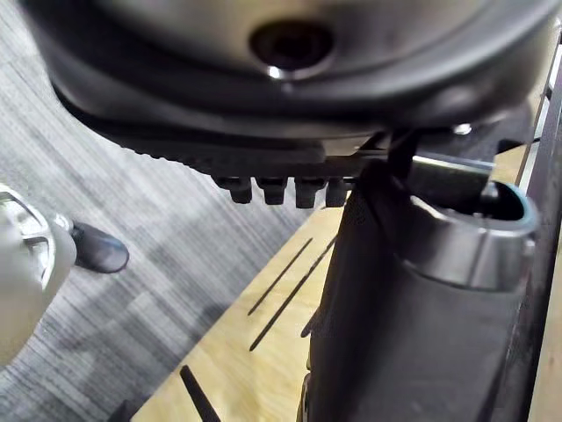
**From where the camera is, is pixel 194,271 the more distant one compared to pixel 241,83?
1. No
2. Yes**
2

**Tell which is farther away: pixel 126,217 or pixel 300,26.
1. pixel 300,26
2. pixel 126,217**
2

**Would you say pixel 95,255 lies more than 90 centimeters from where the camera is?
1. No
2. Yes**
1

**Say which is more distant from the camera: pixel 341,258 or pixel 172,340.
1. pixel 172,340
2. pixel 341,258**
1

